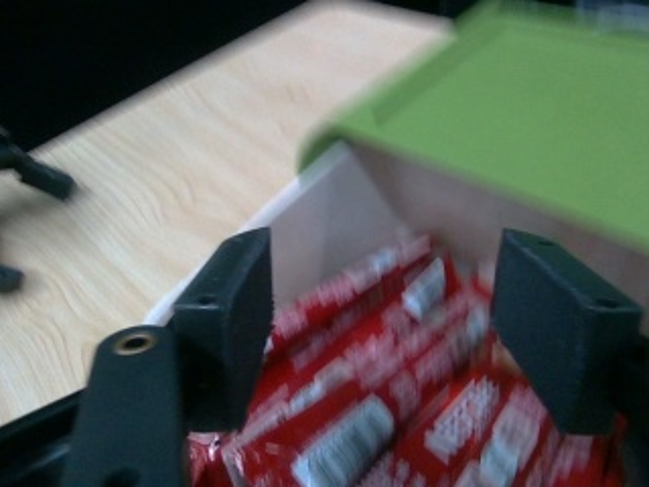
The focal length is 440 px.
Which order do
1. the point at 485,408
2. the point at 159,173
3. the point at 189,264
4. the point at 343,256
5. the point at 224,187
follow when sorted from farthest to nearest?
the point at 159,173 → the point at 224,187 → the point at 189,264 → the point at 343,256 → the point at 485,408

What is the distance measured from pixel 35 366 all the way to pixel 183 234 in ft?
0.40

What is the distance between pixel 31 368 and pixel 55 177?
0.16 meters

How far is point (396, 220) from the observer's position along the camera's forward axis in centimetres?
22.1

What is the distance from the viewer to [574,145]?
0.456ft

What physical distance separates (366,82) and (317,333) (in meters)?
0.34

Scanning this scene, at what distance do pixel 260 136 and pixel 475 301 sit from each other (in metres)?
0.26

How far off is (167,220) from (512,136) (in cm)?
26.5

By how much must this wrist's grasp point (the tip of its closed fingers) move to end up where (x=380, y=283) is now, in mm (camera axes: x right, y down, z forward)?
(11, 10, 76)

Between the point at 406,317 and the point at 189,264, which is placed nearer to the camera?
the point at 406,317

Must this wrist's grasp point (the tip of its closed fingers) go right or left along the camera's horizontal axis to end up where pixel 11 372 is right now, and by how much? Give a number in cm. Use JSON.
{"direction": "left", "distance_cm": 19.8}

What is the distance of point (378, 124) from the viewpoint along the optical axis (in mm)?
159

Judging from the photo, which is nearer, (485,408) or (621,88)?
(485,408)

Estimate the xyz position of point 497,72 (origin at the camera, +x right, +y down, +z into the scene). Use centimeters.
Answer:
(7.1, -7.0, 17.8)

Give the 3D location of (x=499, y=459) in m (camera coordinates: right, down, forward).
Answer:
(0.047, 0.058, 0.117)

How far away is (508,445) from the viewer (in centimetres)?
12.2

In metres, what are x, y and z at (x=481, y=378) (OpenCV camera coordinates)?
(0.054, 0.046, 0.149)

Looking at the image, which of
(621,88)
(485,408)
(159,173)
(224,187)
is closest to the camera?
(485,408)

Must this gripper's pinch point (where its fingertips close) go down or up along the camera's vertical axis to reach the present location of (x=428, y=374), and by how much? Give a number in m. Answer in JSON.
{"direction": "down", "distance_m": 0.038}

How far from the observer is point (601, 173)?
128 mm

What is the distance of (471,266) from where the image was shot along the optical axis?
0.699ft

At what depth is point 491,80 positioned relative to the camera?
174 millimetres

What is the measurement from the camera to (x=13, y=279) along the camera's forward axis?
0.974 ft

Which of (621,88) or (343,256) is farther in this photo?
(343,256)

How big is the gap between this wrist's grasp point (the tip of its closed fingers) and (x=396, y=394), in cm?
4.9

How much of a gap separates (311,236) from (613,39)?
153 mm

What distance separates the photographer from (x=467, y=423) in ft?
0.42
